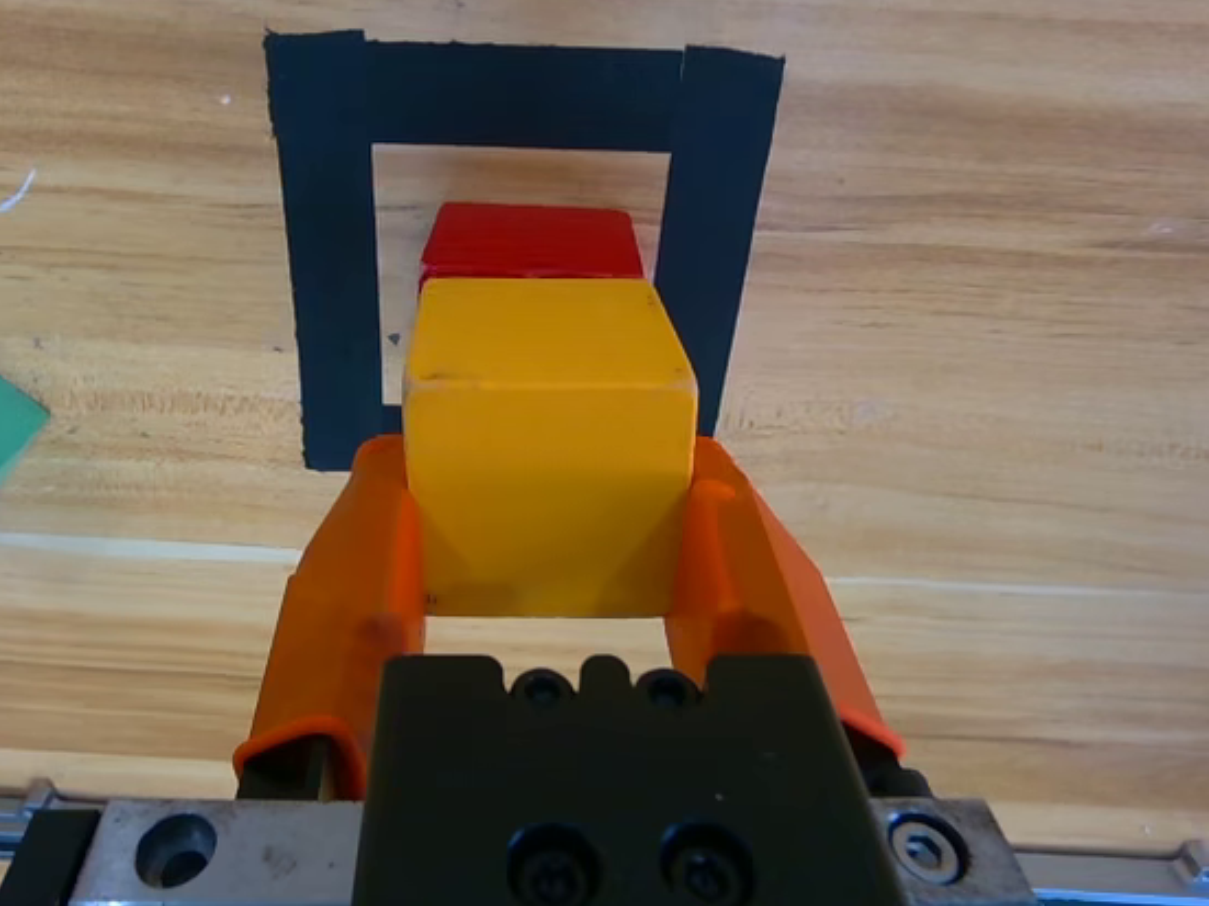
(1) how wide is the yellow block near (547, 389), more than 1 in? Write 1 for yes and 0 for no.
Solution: 1
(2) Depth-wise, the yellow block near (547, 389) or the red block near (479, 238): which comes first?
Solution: The yellow block.
